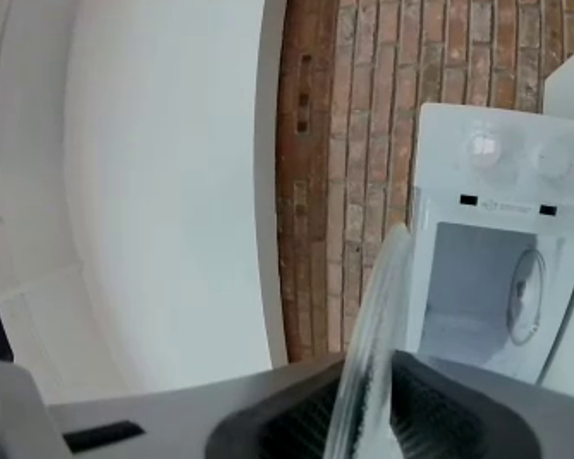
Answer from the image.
What depth would a depth sensor at the camera report for point column 459, row 296? (Unit: inches) Answer in JSON.
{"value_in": 19.6}

Quick one: depth of point column 557, row 226? (Unit: inches) Answer in JSON.
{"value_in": 7.9}

In this picture, how far from the camera is point column 439, row 43? (Unit: inches) Answer in JSON.
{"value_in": 17.8}

Depth of point column 296, row 315 from the viewer? (Unit: inches) Answer in JSON.
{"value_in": 36.2}

Could you estimate how far point column 445, row 205 is from the camera? (Unit: inches) Answer in JSON.
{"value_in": 10.7}

From the camera, how far is point column 385, row 110? (Unit: inches) Answer in JSON.
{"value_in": 22.5}

Is point column 506, row 67 at less than 30 inches from the camera? Answer in JSON.
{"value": true}

